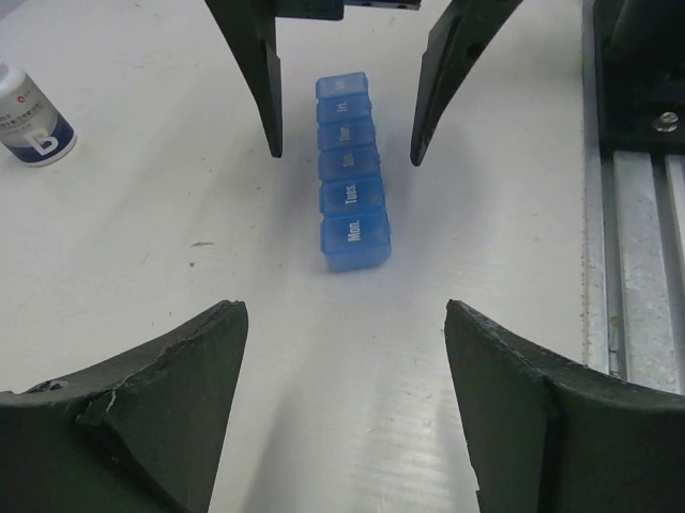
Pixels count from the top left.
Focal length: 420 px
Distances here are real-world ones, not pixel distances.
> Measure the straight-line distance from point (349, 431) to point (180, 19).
48.7 centimeters
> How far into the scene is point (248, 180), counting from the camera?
30.9 centimeters
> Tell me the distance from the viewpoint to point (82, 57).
45.7 centimeters
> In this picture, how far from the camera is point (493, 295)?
22.9 centimeters
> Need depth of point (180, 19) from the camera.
47.3 centimeters
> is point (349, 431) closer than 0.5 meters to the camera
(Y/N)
Y
